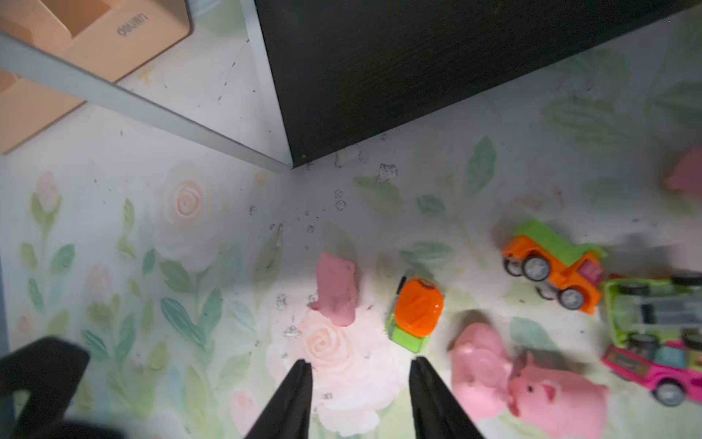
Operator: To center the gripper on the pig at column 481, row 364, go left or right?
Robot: right
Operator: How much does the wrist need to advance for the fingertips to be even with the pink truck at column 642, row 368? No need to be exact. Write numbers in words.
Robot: two centimetres
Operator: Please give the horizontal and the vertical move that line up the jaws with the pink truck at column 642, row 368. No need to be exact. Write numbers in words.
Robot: right by fifteen centimetres, down by three centimetres
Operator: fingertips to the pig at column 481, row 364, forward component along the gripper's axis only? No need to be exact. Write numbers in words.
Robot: three centimetres
